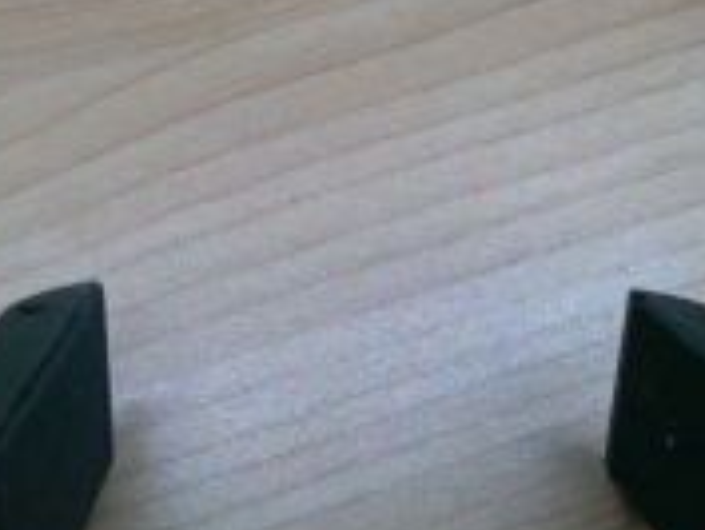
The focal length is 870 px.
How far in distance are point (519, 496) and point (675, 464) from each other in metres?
0.029

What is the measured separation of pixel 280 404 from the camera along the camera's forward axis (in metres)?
0.113

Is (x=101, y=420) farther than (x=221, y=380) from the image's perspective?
No

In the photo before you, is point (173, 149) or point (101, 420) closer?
point (101, 420)

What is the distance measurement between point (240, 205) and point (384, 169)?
23mm

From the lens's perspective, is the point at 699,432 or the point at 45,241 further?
the point at 45,241

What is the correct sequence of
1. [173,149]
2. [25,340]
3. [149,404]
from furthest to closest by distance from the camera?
[173,149] → [149,404] → [25,340]

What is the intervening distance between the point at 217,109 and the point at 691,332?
0.082m

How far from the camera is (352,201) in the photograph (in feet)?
0.426

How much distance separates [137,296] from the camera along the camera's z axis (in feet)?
0.390

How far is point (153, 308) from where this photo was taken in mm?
118

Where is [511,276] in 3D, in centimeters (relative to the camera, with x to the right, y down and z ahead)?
(2.2, 0.2, 12.5)

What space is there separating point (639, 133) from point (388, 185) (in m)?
0.041

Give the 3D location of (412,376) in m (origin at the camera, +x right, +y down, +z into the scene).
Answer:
(0.008, 0.015, 0.116)

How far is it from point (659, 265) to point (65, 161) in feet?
0.292

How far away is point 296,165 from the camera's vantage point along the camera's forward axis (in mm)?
133

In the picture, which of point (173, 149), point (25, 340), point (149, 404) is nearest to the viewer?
point (25, 340)

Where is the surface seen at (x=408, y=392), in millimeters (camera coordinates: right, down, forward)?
(7, 17, 115)

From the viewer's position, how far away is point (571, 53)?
0.148 metres

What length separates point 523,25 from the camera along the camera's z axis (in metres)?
0.151

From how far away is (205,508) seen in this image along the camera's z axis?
10.5 cm

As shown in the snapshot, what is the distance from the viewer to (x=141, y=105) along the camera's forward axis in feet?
0.447
